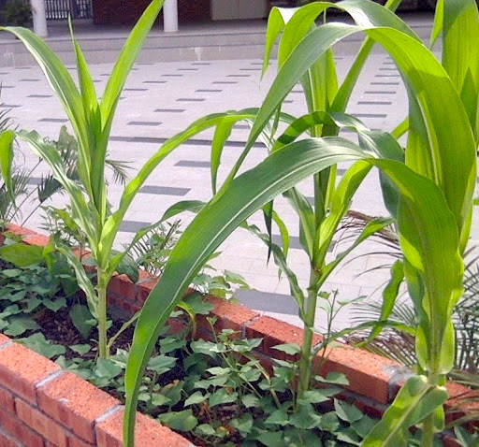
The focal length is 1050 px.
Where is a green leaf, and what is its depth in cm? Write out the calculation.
Position in the image: (179, 420)
Edge pixels: (158, 418), (197, 422)
Size in pixels = √((197 − 158)² + (422 − 418)²) = 39 px
Real size ≈ 10.2 cm
Distance from the camera = focal length × real size / size in pixels = 1050 × 10.2 / 39 = 274.6 cm
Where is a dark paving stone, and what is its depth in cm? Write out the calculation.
Position in the image: (268, 301)
Edge pixels: (235, 295), (297, 308)
Size in pixels = √((297 − 235)² + (308 − 295)²) = 63 px
Real size ≈ 27.5 cm
Distance from the camera = focal length × real size / size in pixels = 1050 × 27.5 / 63 = 458.3 cm
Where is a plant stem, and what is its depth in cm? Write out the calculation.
Position in the image: (308, 335)
Edge pixels: (299, 398), (314, 269)
Size in pixels = √((314 − 299)² + (398 − 269)²) = 130 px
Real size ≈ 33.4 cm
Distance from the camera = focal length × real size / size in pixels = 1050 × 33.4 / 130 = 269.8 cm
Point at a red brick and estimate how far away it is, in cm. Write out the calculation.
Position in the image: (75, 403)
Edge pixels: (38, 387), (100, 415)
Size in pixels = √((100 − 38)² + (415 − 387)²) = 68 px
Real size ≈ 17.5 cm
Distance from the camera = focal length × real size / size in pixels = 1050 × 17.5 / 68 = 270.2 cm
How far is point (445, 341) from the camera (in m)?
2.164
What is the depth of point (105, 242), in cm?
294.2
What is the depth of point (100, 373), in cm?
280.2
